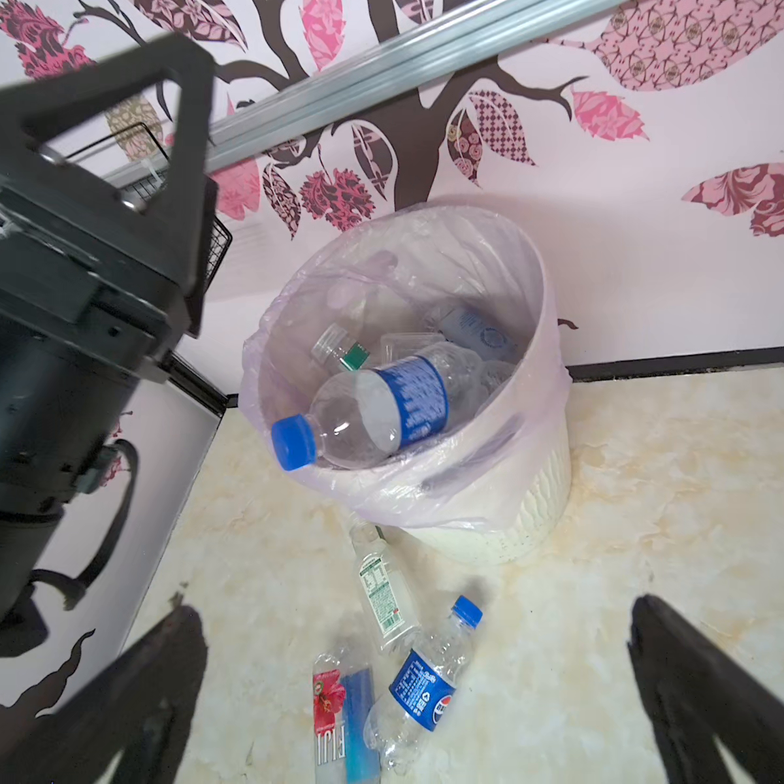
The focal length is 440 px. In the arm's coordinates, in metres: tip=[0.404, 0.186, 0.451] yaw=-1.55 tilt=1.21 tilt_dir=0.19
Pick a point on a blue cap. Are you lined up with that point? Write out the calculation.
Blue cap: at (292, 431)
Spot straight below the gripper: (600, 739)
Offset right in the picture ≈ -0.134 m
Offset up in the picture ≈ 0.146 m
Picture right, in the arm's axes = (cos(yaw), sin(yaw)) = (cos(-1.55), sin(-1.55)) = (0.021, -1.000)
Picture up, in the arm's axes = (-sin(yaw), cos(yaw)) = (1.000, 0.021)
Move = offset right × picture right + offset up × picture up = -0.134 × (0.021, -1.000) + 0.146 × (1.000, 0.021) = (0.143, 0.137) m
Target = tip + move = (0.404, 0.186) + (0.143, 0.137) = (0.547, 0.323) m
Length of the move = √(0.143² + 0.137²) = 0.198 m
Lined up (within 0.02 m)? 0.198 ≥ 0.02, so no
